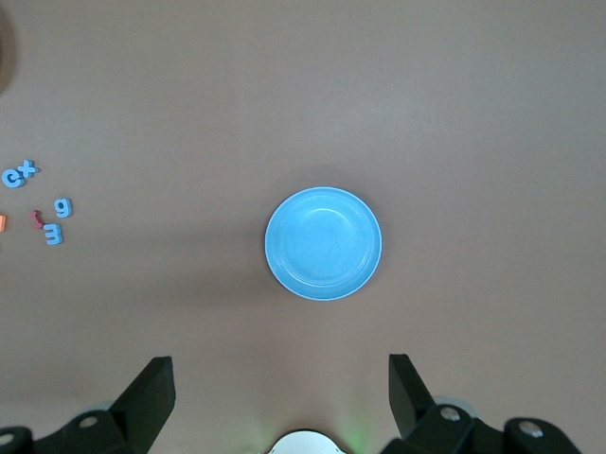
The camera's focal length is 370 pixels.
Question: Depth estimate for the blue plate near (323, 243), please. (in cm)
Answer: About 64.1 centimeters

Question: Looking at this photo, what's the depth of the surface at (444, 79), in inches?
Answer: About 23.3 inches

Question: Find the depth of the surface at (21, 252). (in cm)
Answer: About 66.4 centimeters

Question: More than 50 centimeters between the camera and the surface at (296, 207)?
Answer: Yes

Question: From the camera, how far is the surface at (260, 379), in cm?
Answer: About 69.5 centimeters

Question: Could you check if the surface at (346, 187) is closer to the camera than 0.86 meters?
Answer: Yes

